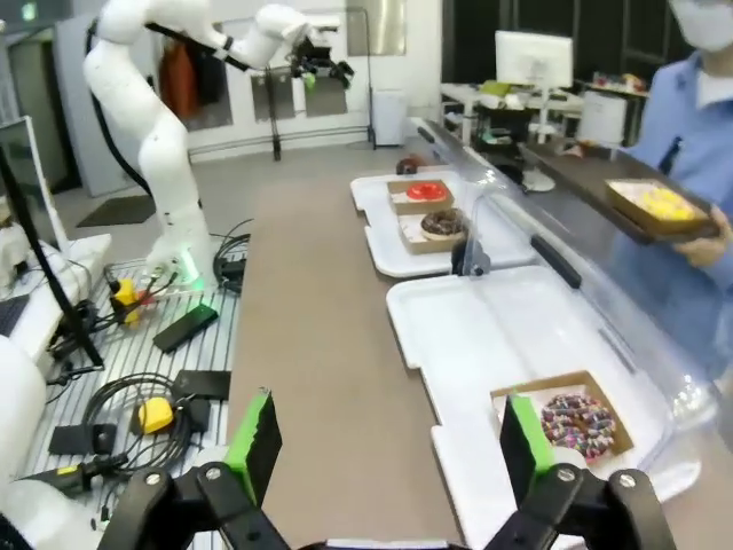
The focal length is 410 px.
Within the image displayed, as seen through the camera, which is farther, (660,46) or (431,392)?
(660,46)

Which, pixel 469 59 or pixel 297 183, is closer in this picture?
pixel 297 183

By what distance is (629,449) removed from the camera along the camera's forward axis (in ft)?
1.220

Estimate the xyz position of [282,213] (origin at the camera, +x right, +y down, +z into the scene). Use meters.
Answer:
(-0.202, -0.170, 0.965)

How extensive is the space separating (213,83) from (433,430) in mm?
4463

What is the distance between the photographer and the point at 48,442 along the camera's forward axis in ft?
1.898

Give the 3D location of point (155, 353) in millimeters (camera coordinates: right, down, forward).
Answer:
(-452, 146, 800)

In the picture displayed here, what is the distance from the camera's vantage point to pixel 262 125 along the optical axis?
424.7 centimetres

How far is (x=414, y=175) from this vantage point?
1048 mm

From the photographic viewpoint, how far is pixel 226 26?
3464 millimetres

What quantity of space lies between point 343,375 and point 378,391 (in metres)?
0.056

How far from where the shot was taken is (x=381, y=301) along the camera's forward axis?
671 millimetres

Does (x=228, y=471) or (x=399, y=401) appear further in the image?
(x=399, y=401)

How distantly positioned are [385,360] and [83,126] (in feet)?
15.116

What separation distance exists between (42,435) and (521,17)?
15.745 ft

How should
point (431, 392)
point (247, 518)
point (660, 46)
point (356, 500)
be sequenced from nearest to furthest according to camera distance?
1. point (247, 518)
2. point (356, 500)
3. point (431, 392)
4. point (660, 46)

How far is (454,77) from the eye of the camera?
394.4cm

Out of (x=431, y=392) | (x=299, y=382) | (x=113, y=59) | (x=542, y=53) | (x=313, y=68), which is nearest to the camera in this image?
(x=431, y=392)

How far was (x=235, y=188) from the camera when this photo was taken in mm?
3545

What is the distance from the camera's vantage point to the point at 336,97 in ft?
13.918

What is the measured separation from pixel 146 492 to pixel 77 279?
3.623 feet

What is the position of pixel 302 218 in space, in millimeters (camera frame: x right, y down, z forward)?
(-147, -153, 937)

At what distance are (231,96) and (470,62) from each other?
8.393 feet
